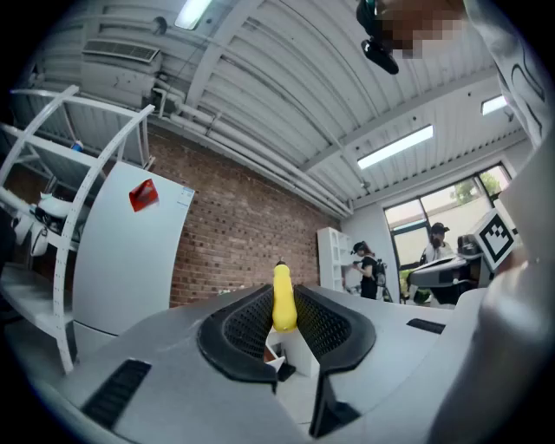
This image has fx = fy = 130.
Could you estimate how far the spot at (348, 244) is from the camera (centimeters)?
257.4 cm
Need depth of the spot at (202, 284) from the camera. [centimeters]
104.5 cm
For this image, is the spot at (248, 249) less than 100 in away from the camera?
Yes
